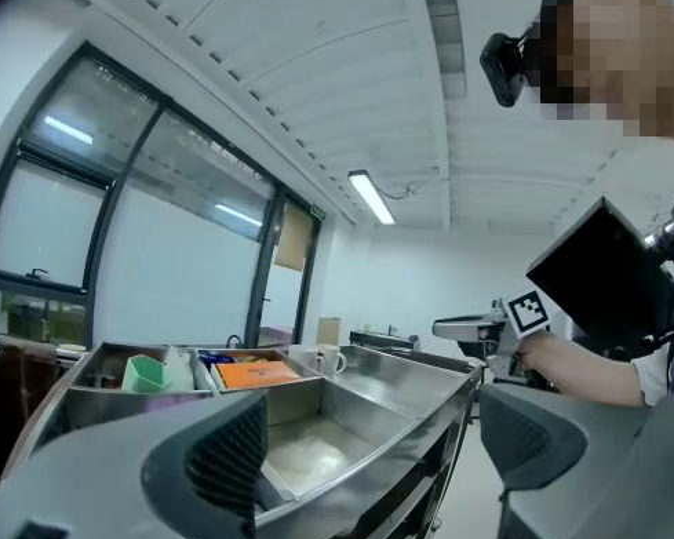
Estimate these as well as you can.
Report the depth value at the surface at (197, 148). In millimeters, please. The camera is 1776 millimeters from the surface at (197, 148).
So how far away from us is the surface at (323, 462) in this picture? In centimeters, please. I'd estimate 24 centimeters.
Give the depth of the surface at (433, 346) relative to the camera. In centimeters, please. Looks like 294 centimeters.
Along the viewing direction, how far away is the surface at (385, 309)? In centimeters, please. It's about 348 centimeters away.
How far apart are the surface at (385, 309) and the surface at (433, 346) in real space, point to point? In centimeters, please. The distance is about 103 centimeters.
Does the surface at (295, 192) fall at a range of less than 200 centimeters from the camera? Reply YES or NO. NO.
